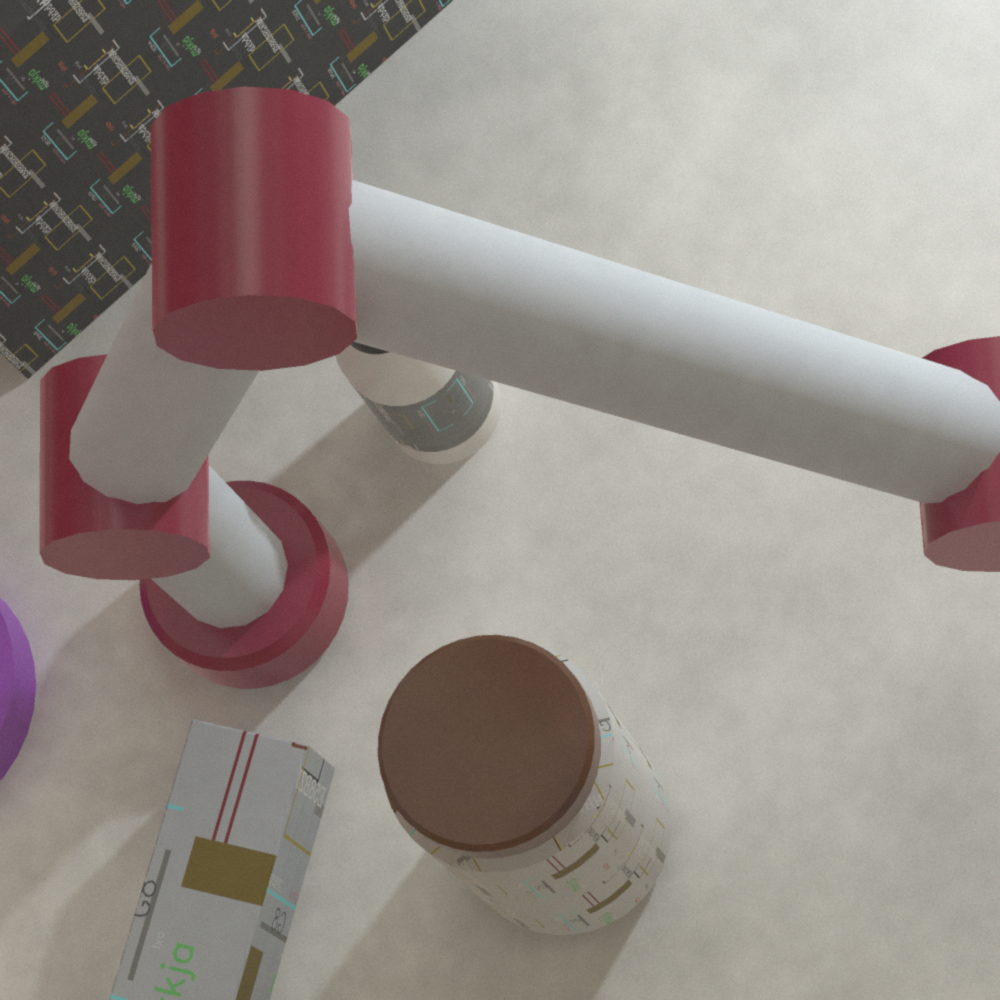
distance from camera to point (940, 731): 1.1 m.
depth reading for the jar @ (524, 784): 1.0 m.
depth to point (406, 33): 1.3 m.
measured depth of point (74, 318): 1.2 m.
camera depth of point (127, 225): 1.2 m.
point (69, 266) depth from viewpoint: 1.2 m.
distance point (74, 318) to the jar @ (524, 784): 0.3 m.
